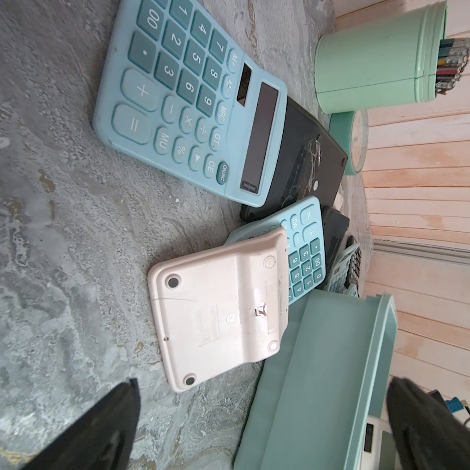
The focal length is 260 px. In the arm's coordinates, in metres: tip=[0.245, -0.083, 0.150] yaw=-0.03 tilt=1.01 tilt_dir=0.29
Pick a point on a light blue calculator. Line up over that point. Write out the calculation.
Light blue calculator: pixel (190, 108)
Going straight down, the gripper lands at: (85, 300)
Error right in the picture: about 0.073 m
Error up in the picture: about 0.118 m
Picture right, in the arm's axes = (cos(yaw), sin(yaw)) = (cos(-0.03), sin(-0.03)) = (1.000, -0.030)
Picture up, in the arm's axes = (-sin(yaw), cos(yaw)) = (0.030, 1.000)
Move = error right * picture right + error up * picture up = 0.073 * (1.000, -0.030) + 0.118 * (0.030, 1.000) = (0.077, 0.116) m
Goal = tip + move = (0.245, -0.083) + (0.077, 0.116) = (0.322, 0.033) m
Distance to move = sqrt(0.077^2 + 0.116^2) = 0.139 m
Already lined up (within 0.02 m)? 0.139 >= 0.02, so no
